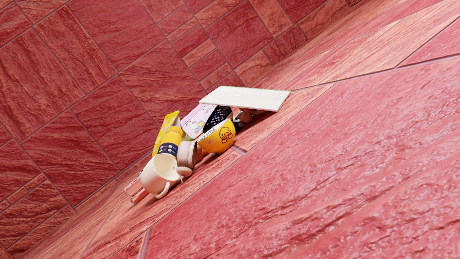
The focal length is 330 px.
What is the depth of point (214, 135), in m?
0.922
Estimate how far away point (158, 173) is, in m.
0.917
